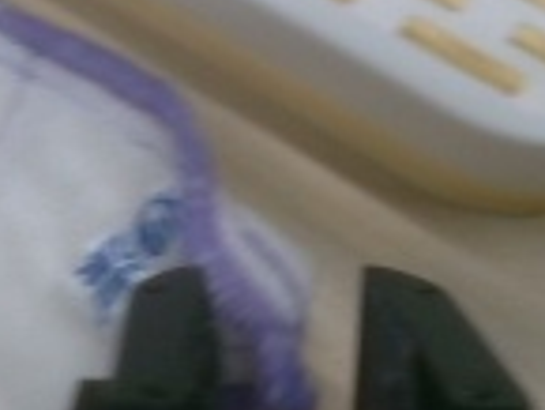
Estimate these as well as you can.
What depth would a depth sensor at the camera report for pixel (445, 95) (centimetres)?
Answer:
about 12.4 cm
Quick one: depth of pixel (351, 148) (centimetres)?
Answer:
about 14.6 cm
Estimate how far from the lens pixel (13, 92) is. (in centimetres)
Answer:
about 15.1 cm
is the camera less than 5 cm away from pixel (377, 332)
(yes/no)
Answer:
no
